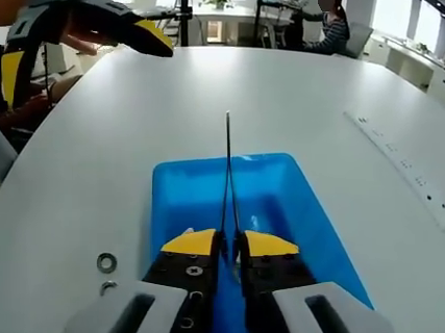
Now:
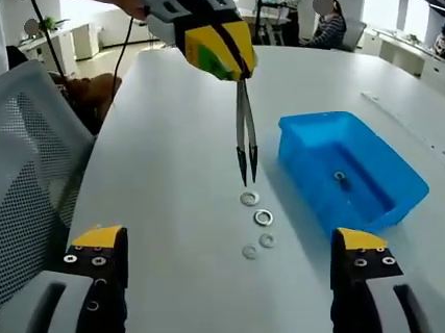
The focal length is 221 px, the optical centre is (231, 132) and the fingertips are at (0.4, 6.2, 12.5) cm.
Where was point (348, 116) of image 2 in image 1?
[288, 161]
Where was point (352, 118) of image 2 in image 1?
[292, 164]
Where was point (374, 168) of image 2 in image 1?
[304, 239]
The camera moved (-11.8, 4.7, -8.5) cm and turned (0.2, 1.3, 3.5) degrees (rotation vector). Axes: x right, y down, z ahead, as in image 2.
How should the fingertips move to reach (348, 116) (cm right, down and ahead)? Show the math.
In image 1: (288, 161)
Lens distortion: too large to triangulate
Depth: about 28.1 cm
Right of the camera: about 16.6 cm
Down from the camera: about -2.3 cm
From the fingertips = (right, down, depth) - fingertips = (16.6, -2.3, 28.1) - (0.4, 6.2, 12.5) = (16.2, -8.5, 15.6) cm
Would closing now pinch that exact spot? no
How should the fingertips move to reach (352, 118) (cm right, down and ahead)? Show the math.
In image 1: (292, 164)
Lens distortion: too large to triangulate
Depth: about 27.6 cm
Right of the camera: about 17.0 cm
Down from the camera: about -2.0 cm
From the fingertips = (right, down, depth) - fingertips = (17.0, -2.0, 27.6) - (0.4, 6.2, 12.5) = (16.6, -8.2, 15.1) cm
Would closing now pinch that exact spot? no
